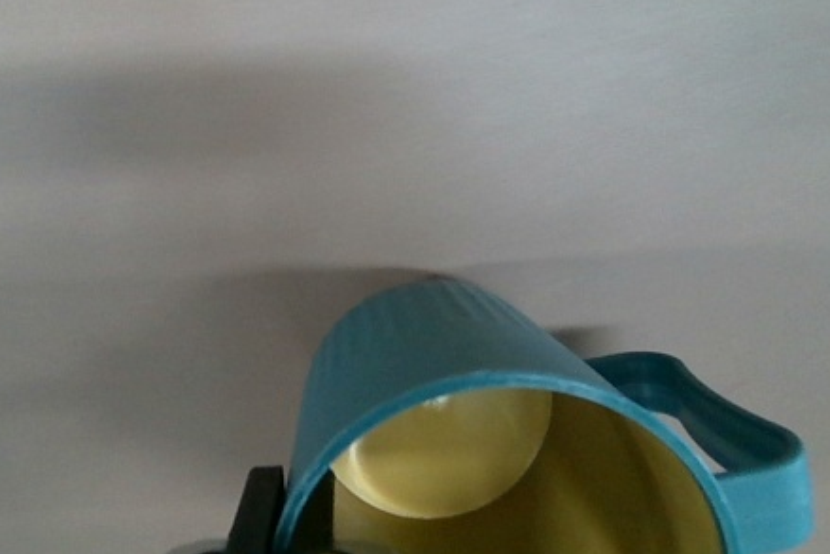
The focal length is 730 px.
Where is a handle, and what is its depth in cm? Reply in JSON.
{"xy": [762, 479], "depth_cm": 16.4}
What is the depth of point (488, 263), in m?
0.233
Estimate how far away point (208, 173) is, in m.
0.230
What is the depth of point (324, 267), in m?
0.235
